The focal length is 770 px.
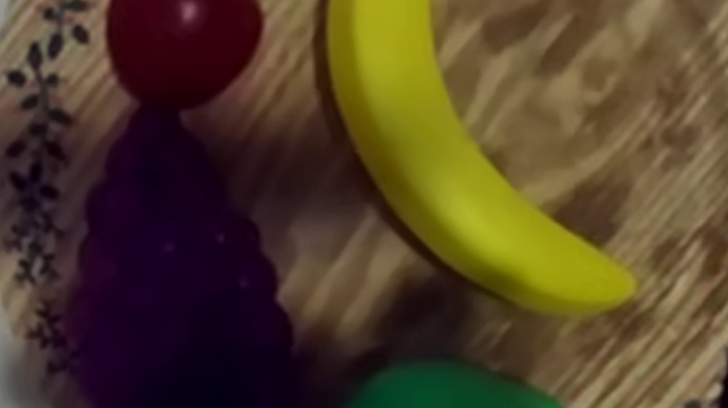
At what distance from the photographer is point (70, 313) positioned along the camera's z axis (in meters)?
0.23

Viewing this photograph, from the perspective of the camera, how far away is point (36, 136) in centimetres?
25.4

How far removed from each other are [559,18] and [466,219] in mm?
88

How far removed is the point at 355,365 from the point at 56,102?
0.14m

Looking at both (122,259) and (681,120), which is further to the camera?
(681,120)

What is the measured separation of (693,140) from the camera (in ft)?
0.89

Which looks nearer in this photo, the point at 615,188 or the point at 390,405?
the point at 390,405

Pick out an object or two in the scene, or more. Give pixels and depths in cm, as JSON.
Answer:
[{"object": "small red fruit", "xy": [180, 24], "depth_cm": 22.3}, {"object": "banana", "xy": [450, 150], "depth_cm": 23.7}, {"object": "round wooden board", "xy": [711, 92], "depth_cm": 27.0}]

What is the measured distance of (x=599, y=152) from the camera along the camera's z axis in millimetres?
272

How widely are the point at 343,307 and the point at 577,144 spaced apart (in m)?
0.10

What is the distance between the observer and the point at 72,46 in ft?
0.83

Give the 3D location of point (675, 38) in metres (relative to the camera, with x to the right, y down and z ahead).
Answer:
(0.116, -0.063, 0.270)

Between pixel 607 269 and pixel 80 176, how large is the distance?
18.5 centimetres

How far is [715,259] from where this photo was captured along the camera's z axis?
0.27 meters

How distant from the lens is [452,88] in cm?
27.0

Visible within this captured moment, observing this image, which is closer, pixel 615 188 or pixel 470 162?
pixel 470 162

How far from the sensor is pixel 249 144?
0.27 meters

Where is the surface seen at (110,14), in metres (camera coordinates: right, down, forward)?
(-0.081, -0.058, 0.227)
